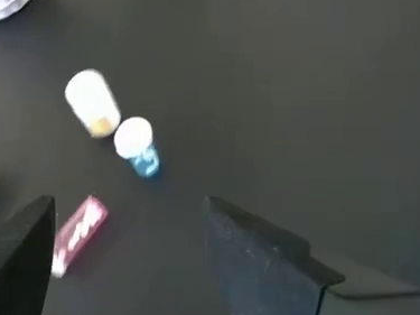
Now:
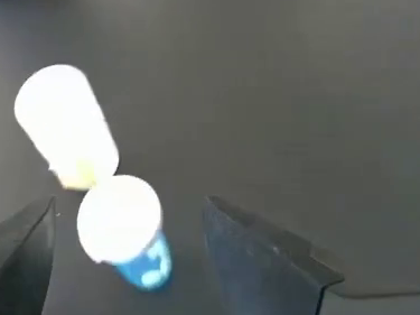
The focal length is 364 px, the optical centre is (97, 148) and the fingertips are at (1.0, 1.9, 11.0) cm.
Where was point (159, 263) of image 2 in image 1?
[154, 163]
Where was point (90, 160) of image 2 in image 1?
[105, 118]
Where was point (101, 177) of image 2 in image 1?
[114, 125]
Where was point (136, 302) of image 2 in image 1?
[143, 187]
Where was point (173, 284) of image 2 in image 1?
[163, 175]
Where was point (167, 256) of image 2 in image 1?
[156, 156]
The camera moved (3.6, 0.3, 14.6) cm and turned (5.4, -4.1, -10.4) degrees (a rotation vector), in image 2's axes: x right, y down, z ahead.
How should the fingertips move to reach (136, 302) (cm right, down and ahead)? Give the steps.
In image 1: (143, 187)
Lens distortion: small
With the camera's turn undone = (143, 187) rotated by (-5.4, 4.1, 10.4) degrees = (159, 233)
Disparity in y = 233 − 302 = -69 px
Pixels from centre = 233 − 148 = 85 px
Depth = (focal length × move down − pixels from centre × move ahead) ÷ disparity = (364 × 0.3 − 85 × 14.6) ÷ (-69) = (109.2 − 1241) ÷ (-69) = -1131.8 ÷ (-69) = 16.4 cm
Right of the camera = (x − centre x) × depth ÷ focal length = (136 − 97) × 16.4 ÷ 364 = 1.8 cm
Down from the camera = (y − centre y) × depth ÷ focal length = (302 − 148) × 16.4 ÷ 364 = 6.9 cm
From the fingertips = (right, down, depth) − fingertips = (1.8, 6.9, 16.4) − (1.0, 1.9, 11.0) = (0.8, 5.0, 5.4) cm
Would the fingertips close on that exact spot? no
